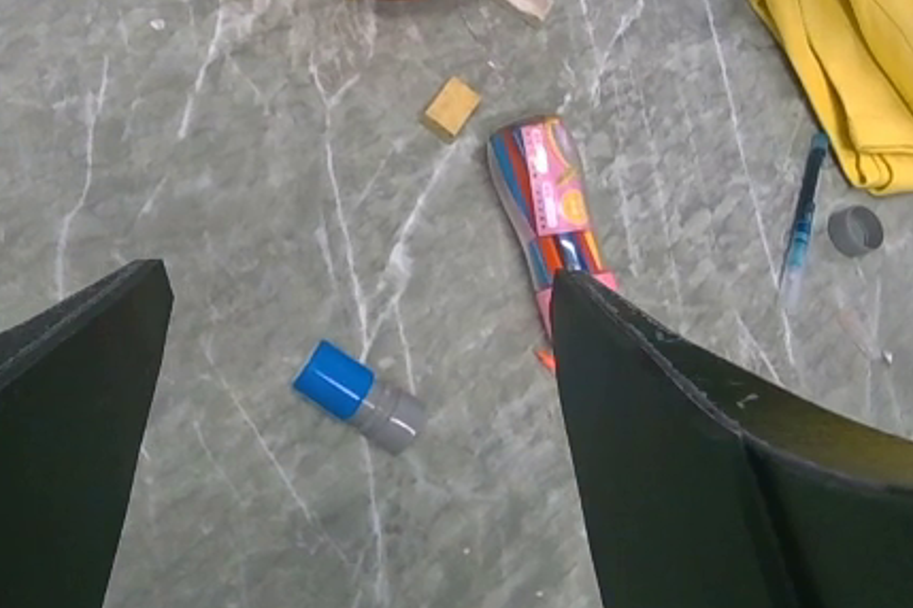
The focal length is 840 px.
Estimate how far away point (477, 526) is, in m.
0.413
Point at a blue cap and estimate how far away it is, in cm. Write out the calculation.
Position in the image: (335, 381)
Edge pixels: (308, 363), (363, 399)
Size in pixels = sqrt((363 - 308)^2 + (399 - 363)^2) = 66 px
Real size ≈ 3.1 cm
Distance = focal length * real size / size in pixels = 840 * 3.1 / 66 = 39.5 cm
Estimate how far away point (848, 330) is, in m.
0.538
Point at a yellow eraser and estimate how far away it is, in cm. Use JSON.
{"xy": [458, 100], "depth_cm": 48.0}
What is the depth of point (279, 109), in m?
0.453
